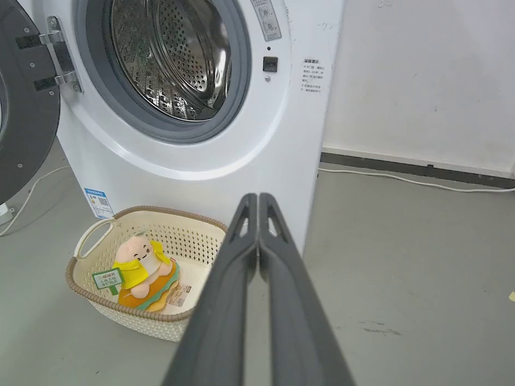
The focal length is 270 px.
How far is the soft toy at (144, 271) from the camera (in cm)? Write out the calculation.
True span ≈ 14.2 cm
Opposite edges: (113, 264), (177, 280)
Span in pixels = √((177 - 113)² + (280 - 264)²) = 66 px
Distance from the camera = focal length · true span / span in pixels = 270 · 14.2 / 66 = 58.1 cm
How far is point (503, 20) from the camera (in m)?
0.683
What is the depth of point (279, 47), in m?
0.404
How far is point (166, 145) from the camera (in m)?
0.579
